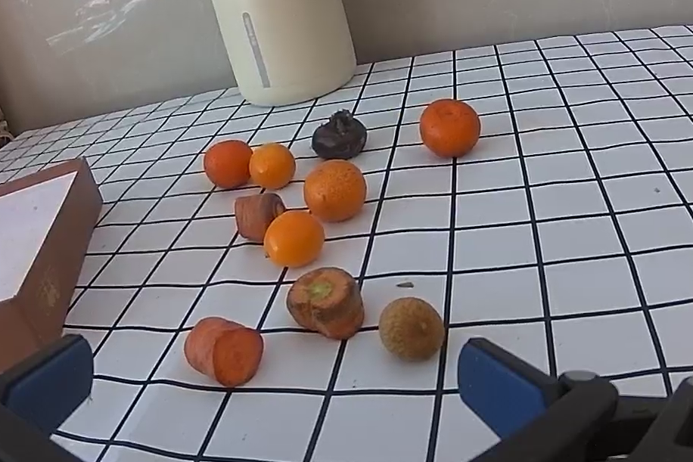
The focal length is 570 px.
in the photo, does the small brown fruit at pixel x=411, y=327 have to go down or up to get to the dark wrinkled fruit at pixel x=343, y=136?
A) down
B) up
B

The dark wrinkled fruit at pixel x=343, y=136 is staying where it is; to get the small brown fruit at pixel x=411, y=327 there, must it go farther from the camera or closer to it?
A) closer
B) farther
B

Is the small brown fruit at pixel x=411, y=327 narrow enough to grasp if the fingers open to 4.3 centimeters?
A) Yes
B) No
A

